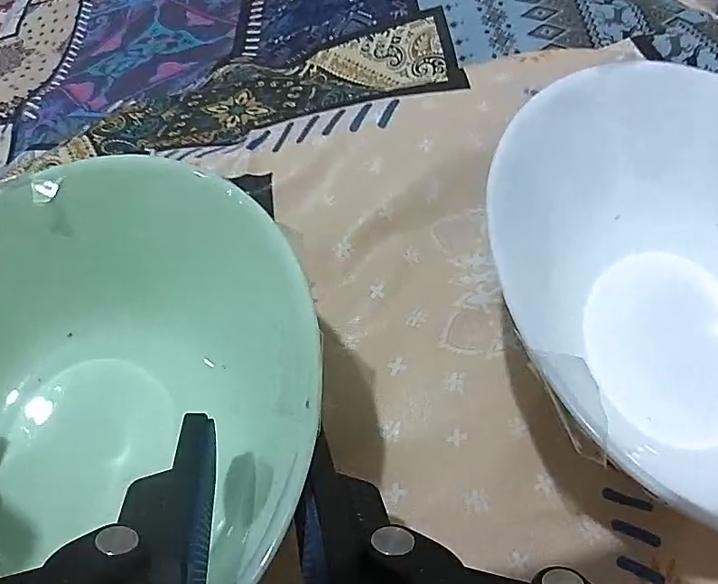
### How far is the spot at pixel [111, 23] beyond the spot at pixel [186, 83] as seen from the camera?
9.0 centimetres, approximately.

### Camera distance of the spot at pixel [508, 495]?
Maybe 13.3 centimetres.

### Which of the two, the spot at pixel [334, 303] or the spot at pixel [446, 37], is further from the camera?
I think the spot at pixel [446, 37].

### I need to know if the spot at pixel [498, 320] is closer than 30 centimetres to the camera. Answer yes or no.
Yes.

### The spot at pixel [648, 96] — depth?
Roughly 15.5 centimetres.

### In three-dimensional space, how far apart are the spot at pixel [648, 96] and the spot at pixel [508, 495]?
~12.7 centimetres

